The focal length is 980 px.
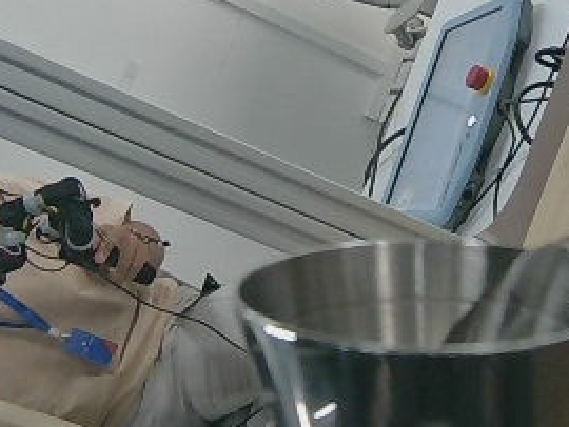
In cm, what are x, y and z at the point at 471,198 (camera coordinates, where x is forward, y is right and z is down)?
(108.0, 20.7, -1.6)

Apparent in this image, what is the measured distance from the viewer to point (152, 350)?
179.2 centimetres

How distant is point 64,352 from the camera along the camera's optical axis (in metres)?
1.79

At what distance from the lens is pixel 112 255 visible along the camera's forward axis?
1.48 meters

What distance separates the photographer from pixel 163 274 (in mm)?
1940

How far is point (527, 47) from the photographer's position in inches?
43.47

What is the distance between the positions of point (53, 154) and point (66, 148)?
0.40 inches

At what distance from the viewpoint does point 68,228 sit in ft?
4.39

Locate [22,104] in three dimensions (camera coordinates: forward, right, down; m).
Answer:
(0.665, -0.175, -0.074)

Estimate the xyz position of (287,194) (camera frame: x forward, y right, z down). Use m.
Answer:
(0.708, 0.002, -0.014)

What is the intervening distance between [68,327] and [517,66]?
3.369ft

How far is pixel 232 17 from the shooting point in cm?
266.9

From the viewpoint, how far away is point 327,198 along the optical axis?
715mm

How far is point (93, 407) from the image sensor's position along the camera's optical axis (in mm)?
1791
